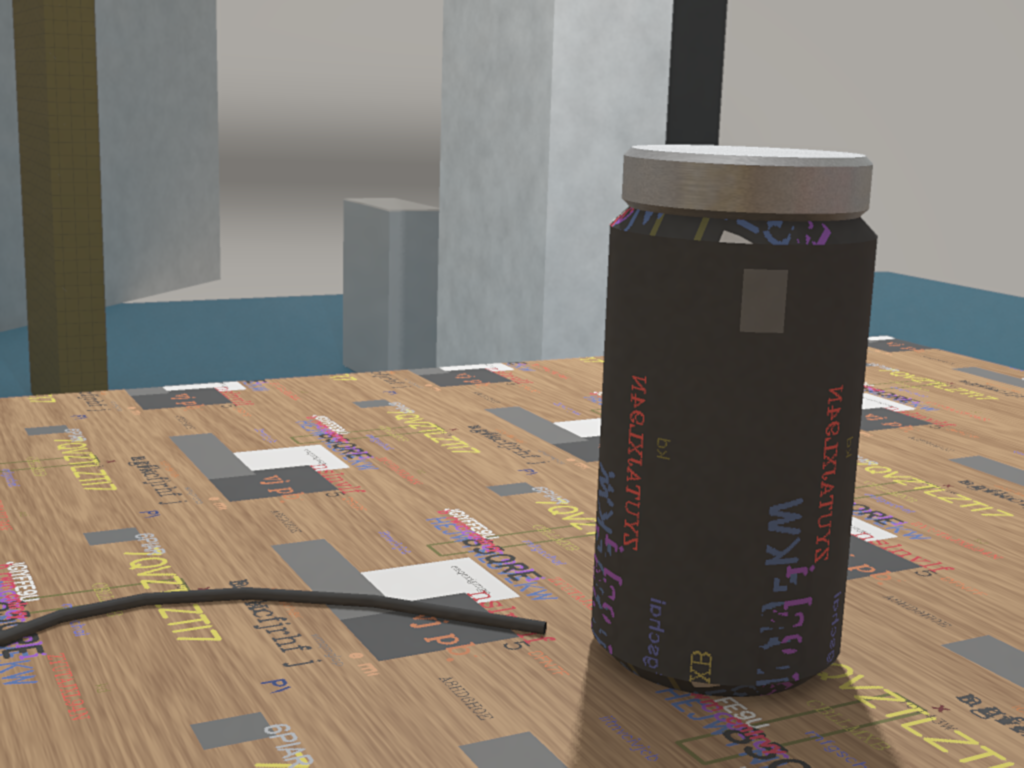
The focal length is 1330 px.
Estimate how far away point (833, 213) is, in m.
0.32
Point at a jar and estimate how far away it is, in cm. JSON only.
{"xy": [731, 414], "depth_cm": 32.0}
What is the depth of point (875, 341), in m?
0.86
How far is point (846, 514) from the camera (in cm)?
34.2
